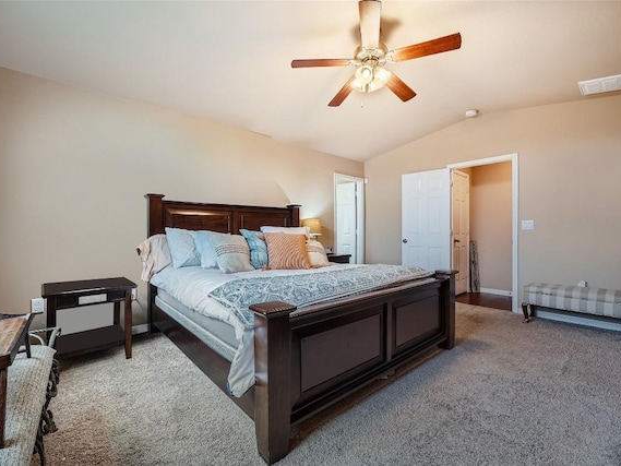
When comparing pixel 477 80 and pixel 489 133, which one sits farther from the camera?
pixel 489 133

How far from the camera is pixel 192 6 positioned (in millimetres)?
2008

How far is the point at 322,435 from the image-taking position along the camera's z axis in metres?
1.60

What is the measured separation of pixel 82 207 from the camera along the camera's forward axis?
272cm

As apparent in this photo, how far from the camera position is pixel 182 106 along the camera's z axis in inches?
126

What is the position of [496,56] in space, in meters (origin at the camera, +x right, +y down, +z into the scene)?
(1.69, -1.62, 2.83)

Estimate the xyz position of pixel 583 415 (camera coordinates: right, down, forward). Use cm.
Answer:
(158, 106, 181)

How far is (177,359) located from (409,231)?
393 cm

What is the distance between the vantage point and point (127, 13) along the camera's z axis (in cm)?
200

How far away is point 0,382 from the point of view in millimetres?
828

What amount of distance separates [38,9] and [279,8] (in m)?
1.56

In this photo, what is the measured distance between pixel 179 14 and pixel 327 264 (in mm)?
2459

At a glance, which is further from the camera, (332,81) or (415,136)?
(415,136)

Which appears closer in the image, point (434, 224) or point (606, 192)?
point (606, 192)

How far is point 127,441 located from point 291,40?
291 centimetres

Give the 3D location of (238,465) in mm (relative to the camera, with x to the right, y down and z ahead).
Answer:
(-337, 1080, 1392)

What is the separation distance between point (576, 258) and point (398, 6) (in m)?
3.53

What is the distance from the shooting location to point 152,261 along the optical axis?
290 centimetres

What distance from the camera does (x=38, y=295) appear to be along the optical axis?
2541mm

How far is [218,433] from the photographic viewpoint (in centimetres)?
161

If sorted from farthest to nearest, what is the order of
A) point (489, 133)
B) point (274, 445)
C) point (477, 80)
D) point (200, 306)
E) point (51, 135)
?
point (489, 133), point (477, 80), point (51, 135), point (200, 306), point (274, 445)

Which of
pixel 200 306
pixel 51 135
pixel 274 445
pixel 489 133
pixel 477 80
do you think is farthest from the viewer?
pixel 489 133

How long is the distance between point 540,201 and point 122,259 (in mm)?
4946
